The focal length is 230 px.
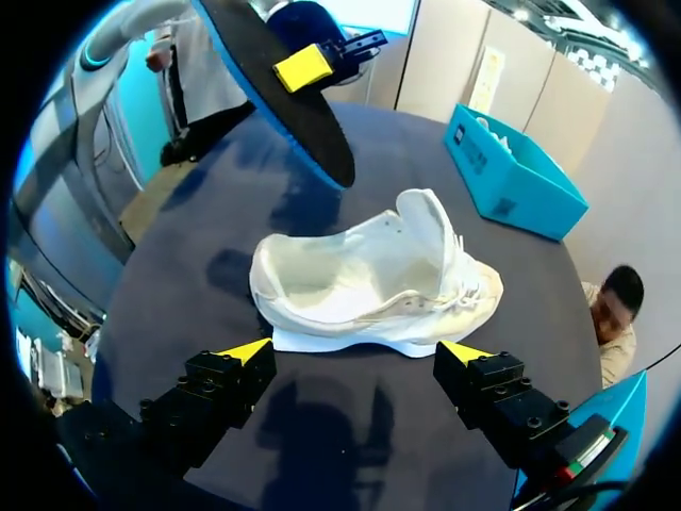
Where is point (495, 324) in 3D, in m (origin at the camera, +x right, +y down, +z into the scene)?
(0.199, 0.089, 0.266)

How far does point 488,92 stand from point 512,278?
7.040 feet

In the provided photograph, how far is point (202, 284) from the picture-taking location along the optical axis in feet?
0.807

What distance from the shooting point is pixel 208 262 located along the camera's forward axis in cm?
26.5

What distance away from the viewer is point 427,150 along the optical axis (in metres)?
0.529

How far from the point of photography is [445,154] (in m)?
0.535

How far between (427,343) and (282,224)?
0.254 meters

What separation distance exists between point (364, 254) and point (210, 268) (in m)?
0.214

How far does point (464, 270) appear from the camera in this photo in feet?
0.648

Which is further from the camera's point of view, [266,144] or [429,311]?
[266,144]

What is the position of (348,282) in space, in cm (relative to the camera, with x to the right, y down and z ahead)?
(-0.7, 2.0, 21.4)

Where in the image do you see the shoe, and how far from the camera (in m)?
[372,278], 0.219 m

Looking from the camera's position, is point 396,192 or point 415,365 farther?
point 396,192

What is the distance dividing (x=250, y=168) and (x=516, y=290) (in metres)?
0.548

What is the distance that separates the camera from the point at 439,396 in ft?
0.679

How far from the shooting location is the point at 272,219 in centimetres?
32.1

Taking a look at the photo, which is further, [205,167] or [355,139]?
[355,139]

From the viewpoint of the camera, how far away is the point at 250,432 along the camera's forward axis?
0.529 ft

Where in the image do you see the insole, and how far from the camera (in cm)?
(280, 94), 8.6 cm
